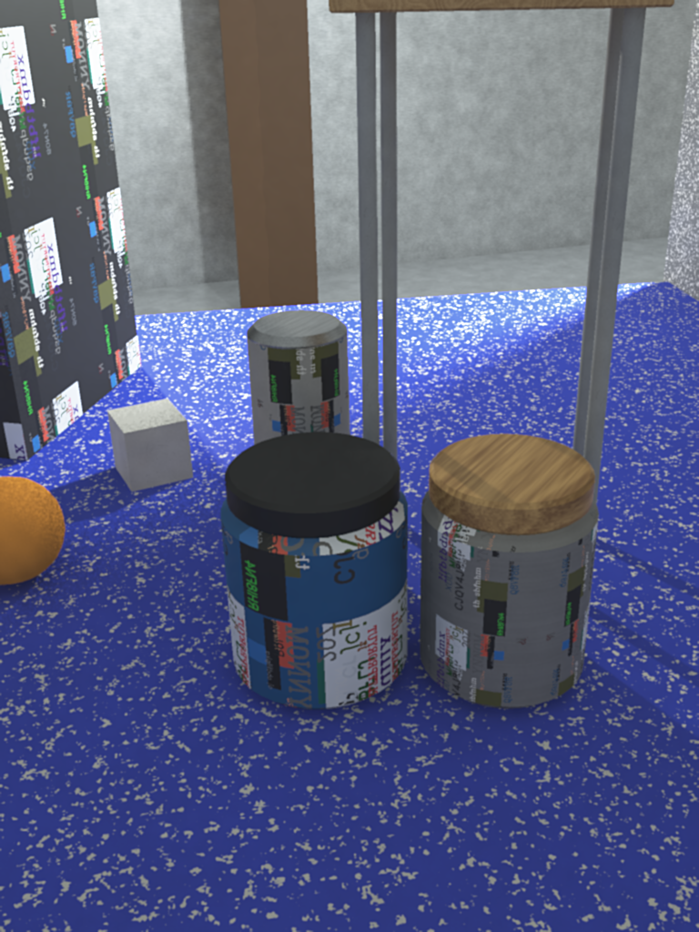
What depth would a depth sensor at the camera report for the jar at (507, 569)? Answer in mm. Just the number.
410
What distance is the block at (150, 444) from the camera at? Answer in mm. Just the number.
638
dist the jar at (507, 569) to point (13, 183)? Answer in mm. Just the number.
428
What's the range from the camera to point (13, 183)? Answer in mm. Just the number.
643
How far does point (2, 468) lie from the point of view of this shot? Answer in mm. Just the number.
680
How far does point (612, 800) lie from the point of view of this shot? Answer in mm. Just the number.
398
